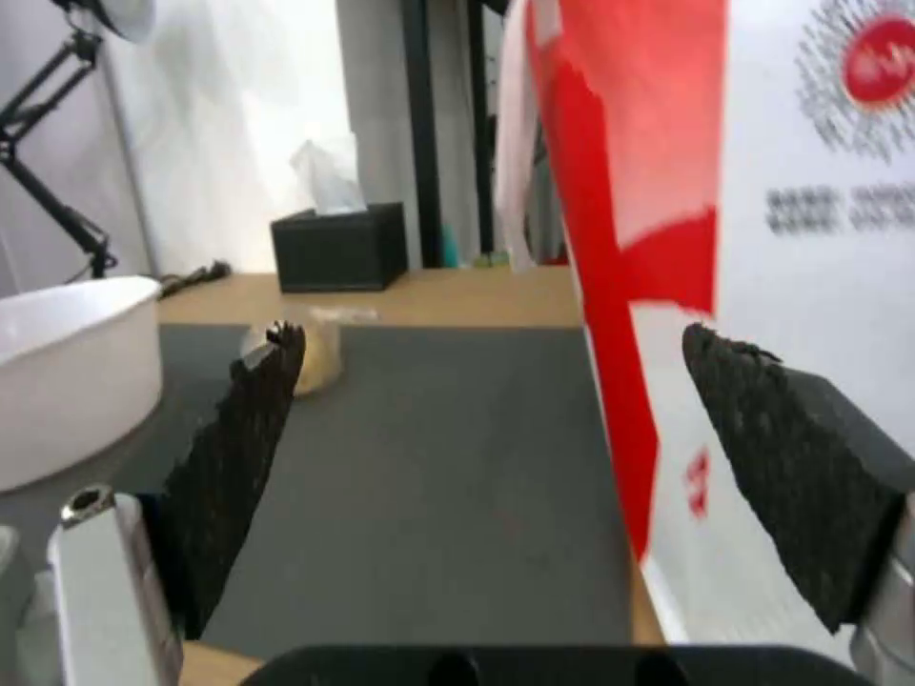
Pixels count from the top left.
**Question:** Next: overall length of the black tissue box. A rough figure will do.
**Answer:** It comes to about 228 millimetres.

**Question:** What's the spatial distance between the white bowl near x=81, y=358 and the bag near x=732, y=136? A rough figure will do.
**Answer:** About 493 millimetres.

